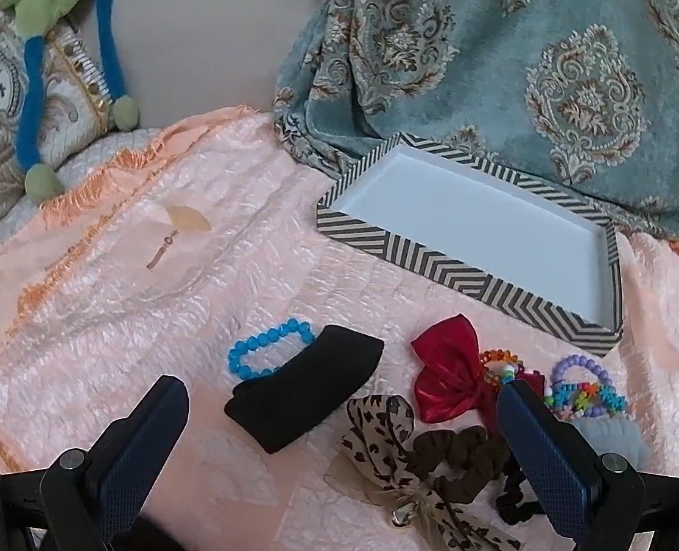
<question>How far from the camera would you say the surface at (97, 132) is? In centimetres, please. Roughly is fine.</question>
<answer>The surface at (97, 132) sits about 59 cm away.</answer>
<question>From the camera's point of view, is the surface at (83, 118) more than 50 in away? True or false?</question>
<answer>False.</answer>
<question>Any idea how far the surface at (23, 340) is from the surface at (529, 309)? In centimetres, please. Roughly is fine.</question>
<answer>It's about 46 cm.</answer>
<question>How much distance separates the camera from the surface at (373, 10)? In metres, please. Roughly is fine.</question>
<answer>The camera is 0.41 m from the surface at (373, 10).</answer>
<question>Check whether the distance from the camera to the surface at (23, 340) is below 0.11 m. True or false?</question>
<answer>False.</answer>
